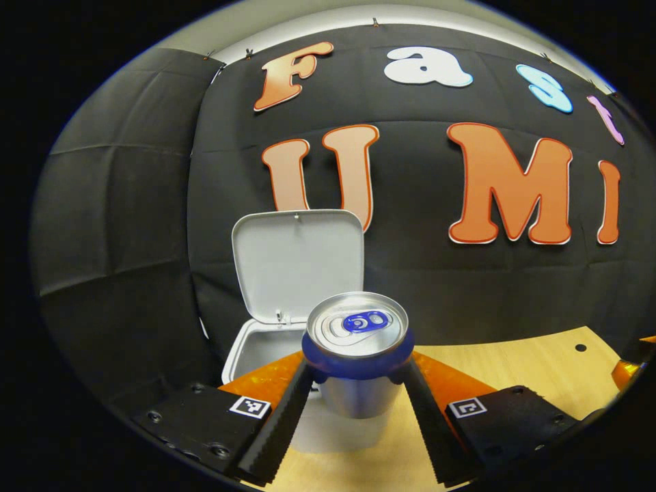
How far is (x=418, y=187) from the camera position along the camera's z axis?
448mm

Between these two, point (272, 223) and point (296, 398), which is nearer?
point (296, 398)

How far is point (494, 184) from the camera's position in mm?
374

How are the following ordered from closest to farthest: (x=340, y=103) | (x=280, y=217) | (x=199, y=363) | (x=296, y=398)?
(x=296, y=398)
(x=280, y=217)
(x=340, y=103)
(x=199, y=363)

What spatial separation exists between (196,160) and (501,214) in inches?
37.93

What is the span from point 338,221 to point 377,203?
19.2 cm

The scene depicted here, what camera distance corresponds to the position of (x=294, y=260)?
0.35 metres

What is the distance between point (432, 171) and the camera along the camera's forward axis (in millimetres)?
427

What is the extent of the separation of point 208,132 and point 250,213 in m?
0.42

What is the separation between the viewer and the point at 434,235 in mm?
464

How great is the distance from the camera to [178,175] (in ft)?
2.01

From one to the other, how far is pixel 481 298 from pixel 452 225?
0.813 ft

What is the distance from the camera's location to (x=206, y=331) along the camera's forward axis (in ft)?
2.33

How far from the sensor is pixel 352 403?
0.11m

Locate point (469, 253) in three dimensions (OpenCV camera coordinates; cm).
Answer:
(33.5, 1.8, 44.6)

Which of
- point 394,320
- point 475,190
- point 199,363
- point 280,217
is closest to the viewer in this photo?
point 394,320

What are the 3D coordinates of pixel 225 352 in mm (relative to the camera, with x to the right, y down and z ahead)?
(-437, 481, 729)

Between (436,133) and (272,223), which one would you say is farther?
(436,133)

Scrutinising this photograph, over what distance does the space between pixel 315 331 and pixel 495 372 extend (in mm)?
627

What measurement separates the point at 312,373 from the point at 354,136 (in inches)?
20.40

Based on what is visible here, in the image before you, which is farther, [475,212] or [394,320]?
[475,212]

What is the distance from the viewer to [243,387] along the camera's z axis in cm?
8.3

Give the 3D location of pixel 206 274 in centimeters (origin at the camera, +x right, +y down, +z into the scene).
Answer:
(-43.7, 10.9, 68.9)
